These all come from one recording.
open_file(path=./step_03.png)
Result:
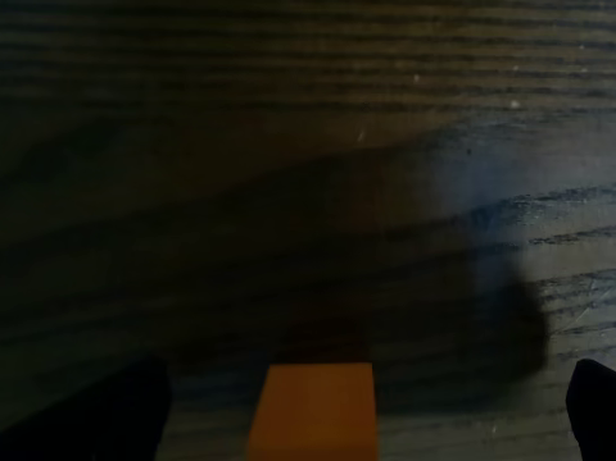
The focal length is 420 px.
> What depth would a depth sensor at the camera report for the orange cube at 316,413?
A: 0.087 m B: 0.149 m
A
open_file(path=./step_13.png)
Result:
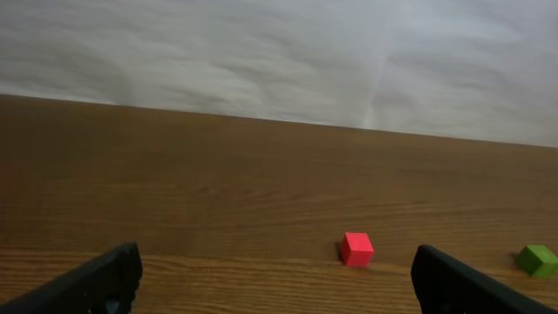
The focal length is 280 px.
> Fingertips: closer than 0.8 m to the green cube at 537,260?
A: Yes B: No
A
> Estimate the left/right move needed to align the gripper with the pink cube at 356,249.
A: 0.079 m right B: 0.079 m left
A
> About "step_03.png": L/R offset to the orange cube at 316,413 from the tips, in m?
0.009 m left
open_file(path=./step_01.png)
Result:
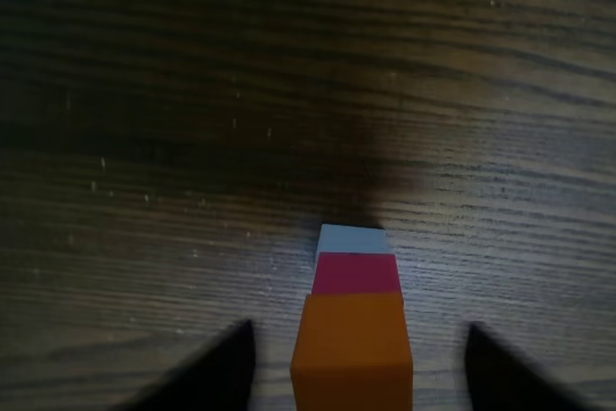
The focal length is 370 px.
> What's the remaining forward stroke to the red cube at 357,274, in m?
0.016 m
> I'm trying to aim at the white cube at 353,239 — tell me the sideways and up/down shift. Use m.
0.004 m left, then 0.002 m up
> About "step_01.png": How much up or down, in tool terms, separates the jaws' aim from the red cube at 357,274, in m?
0.010 m up
